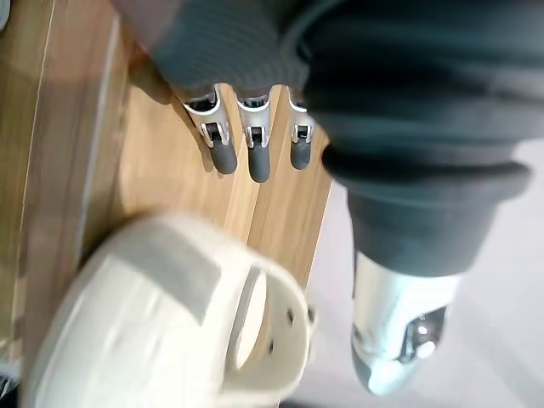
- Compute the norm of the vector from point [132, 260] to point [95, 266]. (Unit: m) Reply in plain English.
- It's about 0.008 metres.
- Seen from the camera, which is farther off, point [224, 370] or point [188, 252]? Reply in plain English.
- Point [224, 370] is deeper.
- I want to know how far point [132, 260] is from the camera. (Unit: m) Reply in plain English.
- 0.066 metres from the camera.
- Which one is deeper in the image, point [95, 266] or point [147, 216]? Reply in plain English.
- Point [147, 216] lies farther out.
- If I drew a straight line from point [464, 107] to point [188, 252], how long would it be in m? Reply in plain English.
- That's roughly 0.080 metres.
